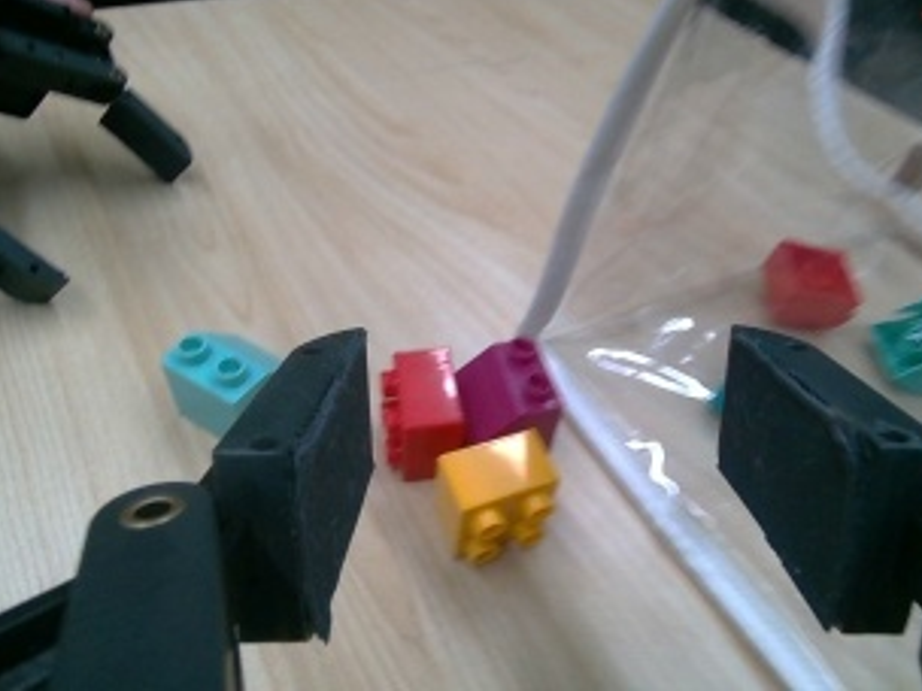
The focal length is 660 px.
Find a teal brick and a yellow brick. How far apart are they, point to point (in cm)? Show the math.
Teal brick: pixel (219, 365), depth ≈ 20.7 cm
Yellow brick: pixel (495, 477), depth ≈ 19.3 cm
Offset in the image plane ≈ 9.2 cm
Depth offset = 20.7 - 19.3 = 1.4 cm
Straight-line distance = √(offset in the image plane² + depth offset²) = √(9.2² + 1.4²) = 9.3 cm
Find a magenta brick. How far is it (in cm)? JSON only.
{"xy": [504, 386], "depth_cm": 22.1}
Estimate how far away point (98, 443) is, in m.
0.219
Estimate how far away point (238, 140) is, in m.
0.352
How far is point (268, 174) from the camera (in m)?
0.334
